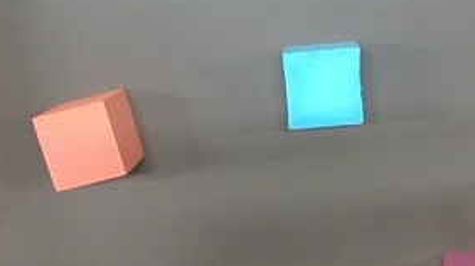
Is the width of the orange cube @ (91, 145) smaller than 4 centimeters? no
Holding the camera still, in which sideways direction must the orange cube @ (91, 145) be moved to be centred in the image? right
